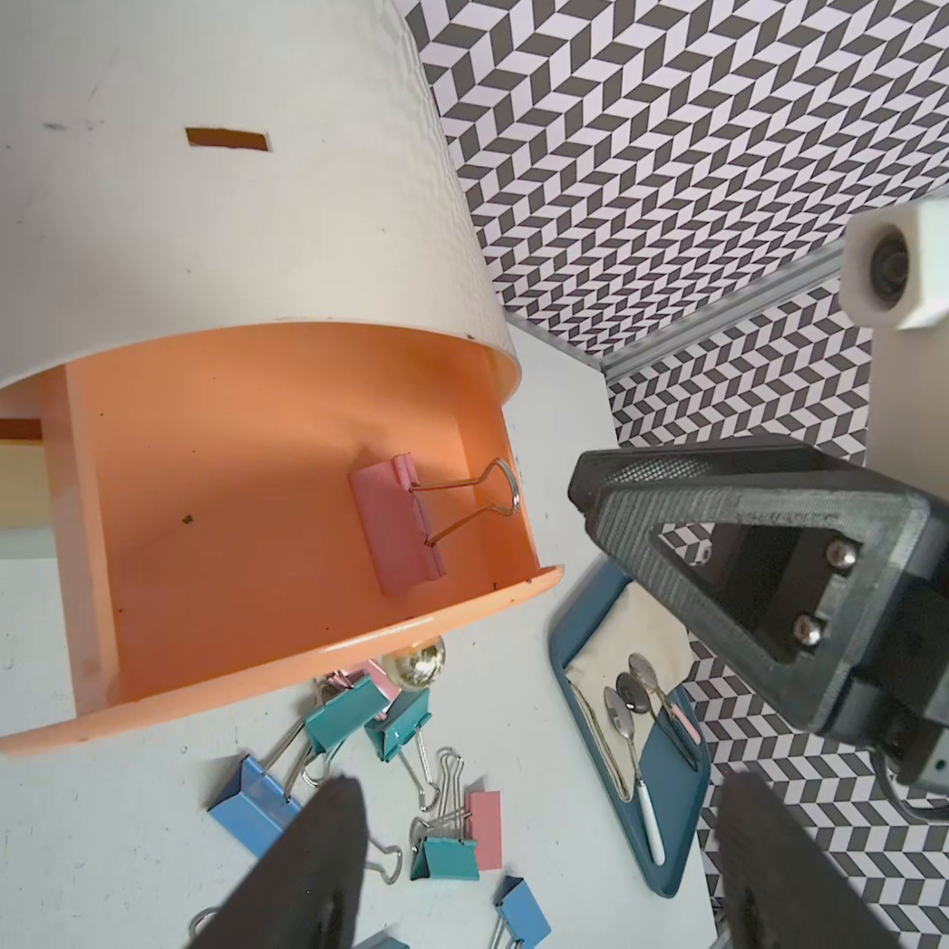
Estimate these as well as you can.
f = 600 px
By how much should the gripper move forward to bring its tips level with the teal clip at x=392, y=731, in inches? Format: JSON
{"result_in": 9.5}

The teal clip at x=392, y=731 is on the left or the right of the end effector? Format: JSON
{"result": "left"}

